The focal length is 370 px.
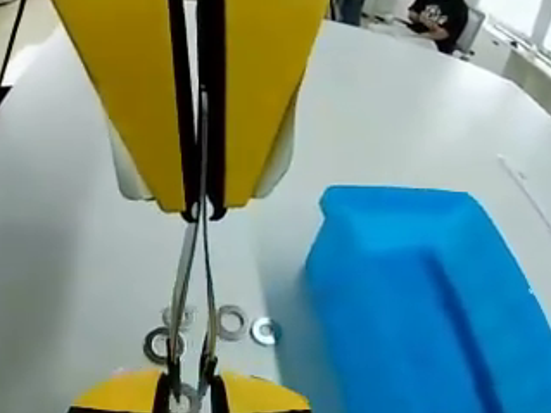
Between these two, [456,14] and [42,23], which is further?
[42,23]

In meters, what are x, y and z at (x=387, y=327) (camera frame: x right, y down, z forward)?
(0.045, 0.045, 0.132)

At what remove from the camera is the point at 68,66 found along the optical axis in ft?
1.07

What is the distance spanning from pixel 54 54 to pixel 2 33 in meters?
2.78

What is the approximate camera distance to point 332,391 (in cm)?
16.0

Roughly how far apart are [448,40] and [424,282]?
219.7 centimetres

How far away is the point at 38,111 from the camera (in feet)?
0.85

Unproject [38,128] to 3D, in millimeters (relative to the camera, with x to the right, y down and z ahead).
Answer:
(-184, -64, 241)

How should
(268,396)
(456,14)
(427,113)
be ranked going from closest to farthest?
(268,396)
(427,113)
(456,14)

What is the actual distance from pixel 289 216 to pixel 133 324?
121mm

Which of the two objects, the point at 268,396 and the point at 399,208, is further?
the point at 399,208

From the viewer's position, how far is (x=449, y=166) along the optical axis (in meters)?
0.35

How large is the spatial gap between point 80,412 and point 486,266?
0.23 m

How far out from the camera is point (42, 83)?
29.2cm

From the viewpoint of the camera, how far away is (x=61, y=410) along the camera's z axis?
117 millimetres

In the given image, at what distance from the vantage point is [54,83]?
0.30 meters

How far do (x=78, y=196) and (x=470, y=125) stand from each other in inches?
19.79

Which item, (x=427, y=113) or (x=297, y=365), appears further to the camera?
(x=427, y=113)

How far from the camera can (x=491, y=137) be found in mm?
466

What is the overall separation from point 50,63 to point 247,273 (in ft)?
1.08

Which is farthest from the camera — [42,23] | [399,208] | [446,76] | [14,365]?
[42,23]

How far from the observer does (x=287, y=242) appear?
22.2cm

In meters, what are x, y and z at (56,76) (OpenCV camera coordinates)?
(-0.216, -0.136, 0.306)
